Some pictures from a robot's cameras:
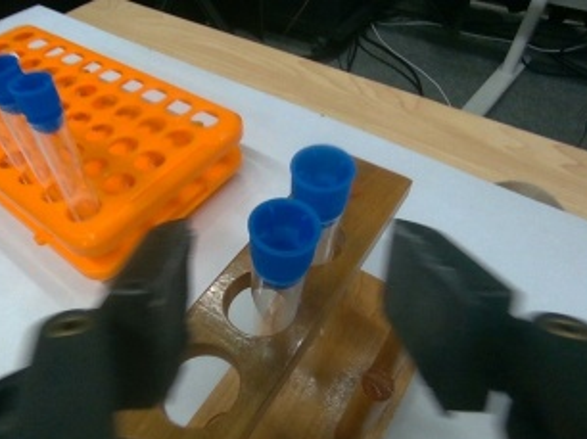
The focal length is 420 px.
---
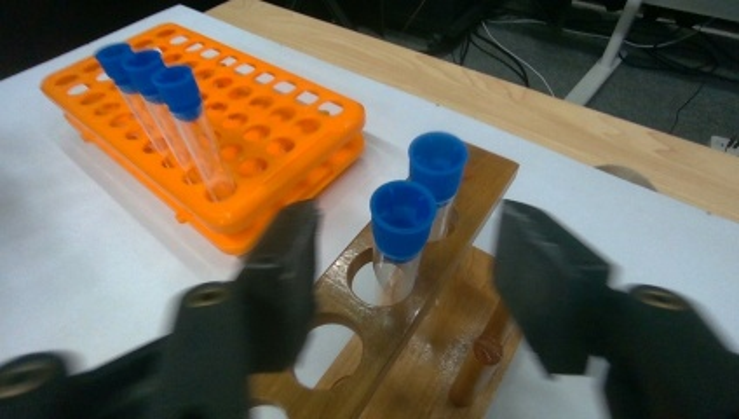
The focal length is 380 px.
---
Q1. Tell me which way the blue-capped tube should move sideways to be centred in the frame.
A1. right

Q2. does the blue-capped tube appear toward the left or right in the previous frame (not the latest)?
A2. left

